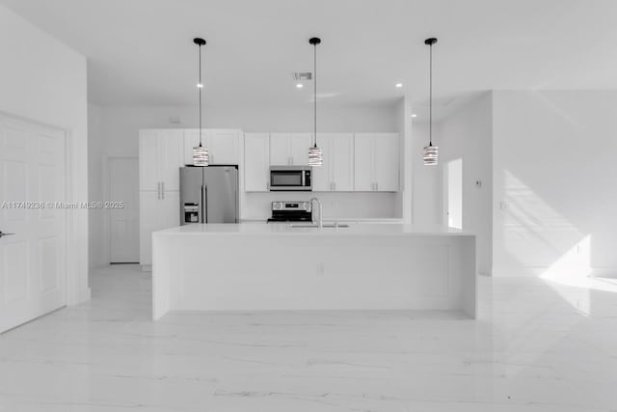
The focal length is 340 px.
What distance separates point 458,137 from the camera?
21.0 ft

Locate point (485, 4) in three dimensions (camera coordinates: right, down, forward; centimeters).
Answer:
(149, -170, 283)

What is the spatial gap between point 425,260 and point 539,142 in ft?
10.4

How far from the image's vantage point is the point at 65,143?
146 inches

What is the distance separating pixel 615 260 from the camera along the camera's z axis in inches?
197

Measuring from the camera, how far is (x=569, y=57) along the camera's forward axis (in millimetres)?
3896

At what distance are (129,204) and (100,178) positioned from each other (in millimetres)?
649

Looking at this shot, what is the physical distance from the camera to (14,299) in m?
3.09

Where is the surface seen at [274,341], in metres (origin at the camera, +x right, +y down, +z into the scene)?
(-0.28, 1.10, 2.72)

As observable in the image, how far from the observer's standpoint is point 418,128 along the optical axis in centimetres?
757

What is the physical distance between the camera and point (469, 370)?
7.29 feet

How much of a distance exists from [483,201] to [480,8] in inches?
128

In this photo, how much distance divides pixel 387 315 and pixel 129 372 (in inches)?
88.5

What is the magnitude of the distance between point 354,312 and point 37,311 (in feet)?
10.4

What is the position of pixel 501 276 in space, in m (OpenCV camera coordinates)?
(2.93, 1.07, 5.07)

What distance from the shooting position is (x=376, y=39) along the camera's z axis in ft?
11.3

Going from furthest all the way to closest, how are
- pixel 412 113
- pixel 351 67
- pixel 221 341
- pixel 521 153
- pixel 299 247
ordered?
pixel 412 113
pixel 521 153
pixel 351 67
pixel 299 247
pixel 221 341

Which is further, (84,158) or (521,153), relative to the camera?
(521,153)

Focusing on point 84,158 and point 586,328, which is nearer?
point 586,328

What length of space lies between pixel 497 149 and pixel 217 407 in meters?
5.10

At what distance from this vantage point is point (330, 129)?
600cm

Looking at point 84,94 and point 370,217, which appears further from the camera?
point 370,217

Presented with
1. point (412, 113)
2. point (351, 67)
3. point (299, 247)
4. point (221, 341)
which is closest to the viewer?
point (221, 341)
